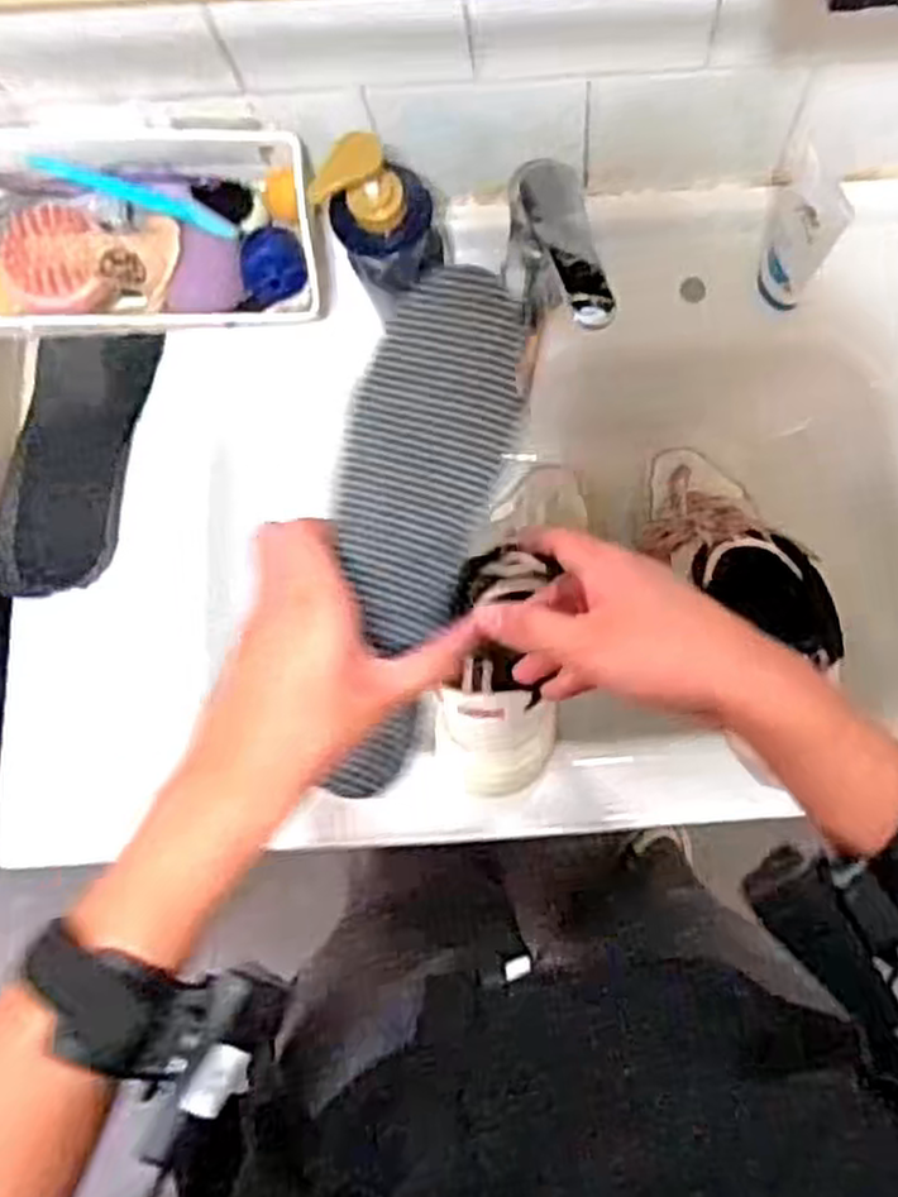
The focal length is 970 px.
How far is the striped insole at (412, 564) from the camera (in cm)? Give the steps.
Opposite edges: (498, 276), (329, 791)
Physical size ≈ 27.5 cm
Size in pixels = √((498 - 329)² + (791 - 276)²) = 542 px
Depth = focal length × physical size / size in pixels = 970 × 27.5 / 542 = 49.2 cm
